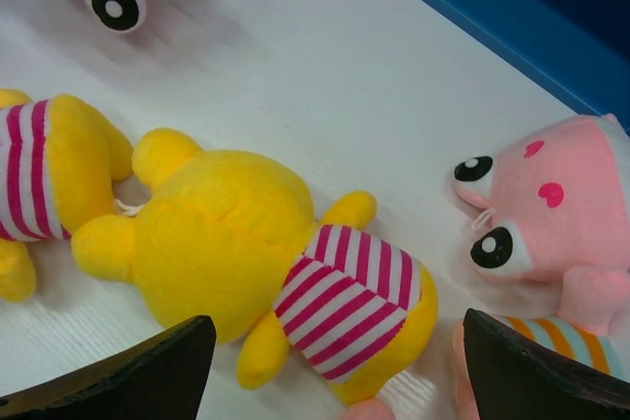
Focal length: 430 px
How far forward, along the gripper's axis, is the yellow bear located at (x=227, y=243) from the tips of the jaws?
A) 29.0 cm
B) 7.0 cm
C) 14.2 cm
B)
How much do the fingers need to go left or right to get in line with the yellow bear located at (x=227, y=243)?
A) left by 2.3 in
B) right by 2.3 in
A)
